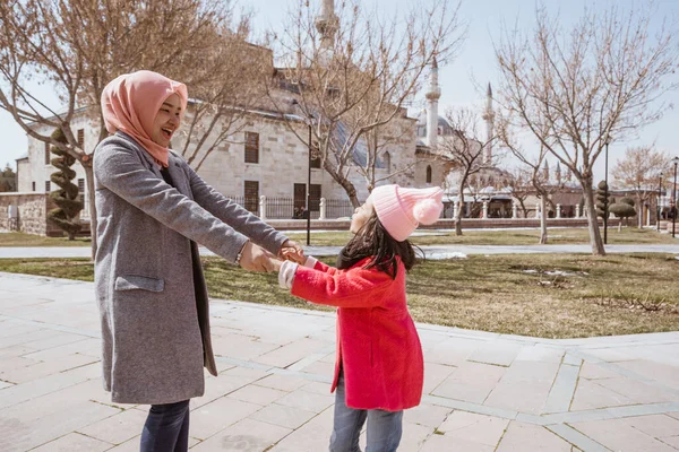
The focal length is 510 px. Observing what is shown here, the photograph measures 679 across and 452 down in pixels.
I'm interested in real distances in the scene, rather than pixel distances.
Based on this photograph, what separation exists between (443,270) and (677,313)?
536 centimetres

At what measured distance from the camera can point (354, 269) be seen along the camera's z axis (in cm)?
219

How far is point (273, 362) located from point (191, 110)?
2663cm

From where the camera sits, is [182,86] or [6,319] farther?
[6,319]

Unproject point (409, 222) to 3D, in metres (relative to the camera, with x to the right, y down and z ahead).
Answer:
(0.30, -0.02, 2.19)

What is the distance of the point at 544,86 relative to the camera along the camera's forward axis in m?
14.5

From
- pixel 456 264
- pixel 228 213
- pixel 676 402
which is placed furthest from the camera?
pixel 456 264

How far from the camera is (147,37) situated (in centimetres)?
1099

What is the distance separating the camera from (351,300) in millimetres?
2119

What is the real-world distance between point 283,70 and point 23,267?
8357 mm

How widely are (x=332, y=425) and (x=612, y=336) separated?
3978mm

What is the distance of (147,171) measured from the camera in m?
2.04

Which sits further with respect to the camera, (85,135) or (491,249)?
(85,135)

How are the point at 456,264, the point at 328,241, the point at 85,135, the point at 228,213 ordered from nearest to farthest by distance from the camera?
1. the point at 228,213
2. the point at 456,264
3. the point at 328,241
4. the point at 85,135

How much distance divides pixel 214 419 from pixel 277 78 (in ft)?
48.5

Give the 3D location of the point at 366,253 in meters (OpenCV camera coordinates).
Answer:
(0.12, 0.12, 2.23)

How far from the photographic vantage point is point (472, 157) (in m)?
23.6

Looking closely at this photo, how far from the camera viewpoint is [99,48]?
1058 cm

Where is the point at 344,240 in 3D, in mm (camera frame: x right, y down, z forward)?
(218, 604, 21828)

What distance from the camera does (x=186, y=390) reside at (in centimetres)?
211

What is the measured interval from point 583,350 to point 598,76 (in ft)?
38.2

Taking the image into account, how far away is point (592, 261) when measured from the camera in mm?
14047

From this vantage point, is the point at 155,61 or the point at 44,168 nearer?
the point at 155,61
